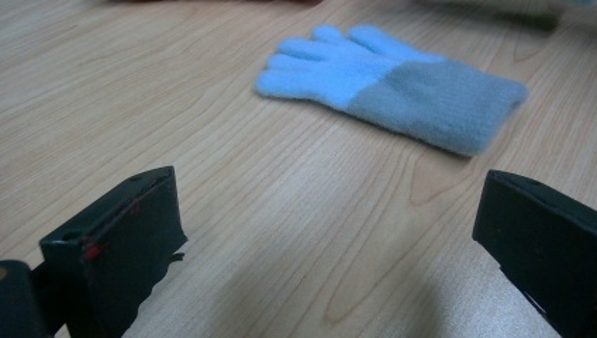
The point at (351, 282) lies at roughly 11 cm from the camera.
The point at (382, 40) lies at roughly 19 cm from the camera.
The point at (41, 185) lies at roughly 14 cm from the camera.
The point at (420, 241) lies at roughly 12 cm from the camera.
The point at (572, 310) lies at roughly 6 cm from the camera.
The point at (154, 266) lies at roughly 8 cm from the camera.
